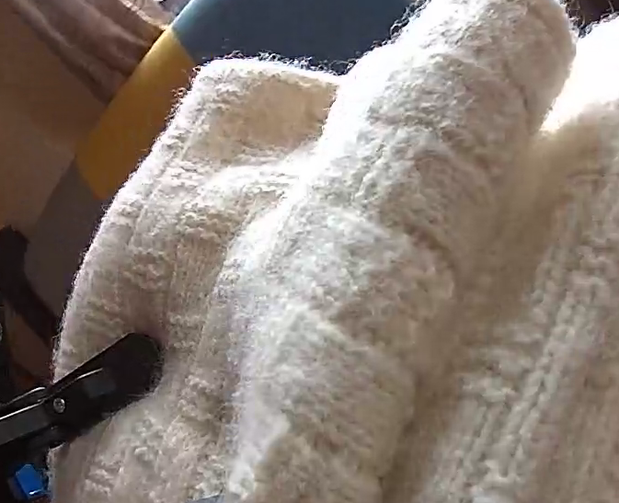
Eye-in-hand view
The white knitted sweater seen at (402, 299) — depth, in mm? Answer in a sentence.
From the lens, the white knitted sweater seen at (402, 299) is about 79 mm away.
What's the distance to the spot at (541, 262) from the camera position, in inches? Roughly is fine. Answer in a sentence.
The distance from the camera to the spot at (541, 262) is 3 in.
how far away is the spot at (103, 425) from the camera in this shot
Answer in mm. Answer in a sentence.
The spot at (103, 425) sits 145 mm from the camera.
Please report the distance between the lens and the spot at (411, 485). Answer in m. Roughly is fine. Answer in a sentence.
The spot at (411, 485) sits 0.07 m from the camera.
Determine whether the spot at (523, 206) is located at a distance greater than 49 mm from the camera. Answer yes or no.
Yes.
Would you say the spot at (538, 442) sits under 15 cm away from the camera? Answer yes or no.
Yes.
